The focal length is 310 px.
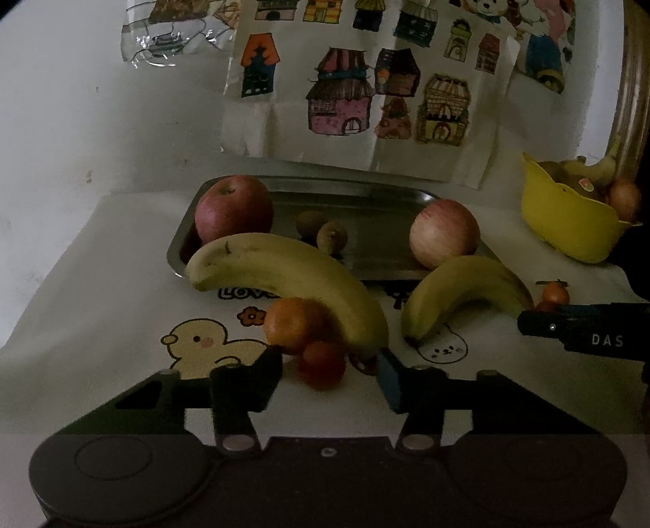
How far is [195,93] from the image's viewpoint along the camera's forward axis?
0.30 metres

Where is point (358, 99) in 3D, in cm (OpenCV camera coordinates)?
(4.0, -19.9, 33.3)

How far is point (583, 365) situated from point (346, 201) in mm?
317

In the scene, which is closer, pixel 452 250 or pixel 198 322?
pixel 198 322

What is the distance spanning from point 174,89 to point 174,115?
3.4 cm

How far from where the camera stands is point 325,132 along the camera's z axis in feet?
1.15

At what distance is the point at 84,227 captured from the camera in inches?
10.62

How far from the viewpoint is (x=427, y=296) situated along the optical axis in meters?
0.19

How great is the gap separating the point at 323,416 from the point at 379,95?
1.132 ft

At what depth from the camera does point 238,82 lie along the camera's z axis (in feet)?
1.00

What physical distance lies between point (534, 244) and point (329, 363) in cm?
36.9

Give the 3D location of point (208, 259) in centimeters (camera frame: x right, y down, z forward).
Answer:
(-7.5, -0.3, 19.0)

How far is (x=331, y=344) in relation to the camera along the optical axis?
0.524 feet

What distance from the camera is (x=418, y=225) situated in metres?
0.24

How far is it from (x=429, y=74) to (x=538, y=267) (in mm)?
277

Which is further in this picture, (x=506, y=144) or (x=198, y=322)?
(x=506, y=144)

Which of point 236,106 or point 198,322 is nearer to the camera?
point 198,322

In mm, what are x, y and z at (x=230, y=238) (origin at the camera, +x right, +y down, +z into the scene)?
(-62, -17, 196)

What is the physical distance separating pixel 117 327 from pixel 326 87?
12.84 inches

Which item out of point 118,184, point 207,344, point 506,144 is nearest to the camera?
point 207,344

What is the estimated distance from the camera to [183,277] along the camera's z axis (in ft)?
0.67

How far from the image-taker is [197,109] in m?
0.31

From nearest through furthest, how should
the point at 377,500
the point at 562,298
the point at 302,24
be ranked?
1. the point at 377,500
2. the point at 562,298
3. the point at 302,24
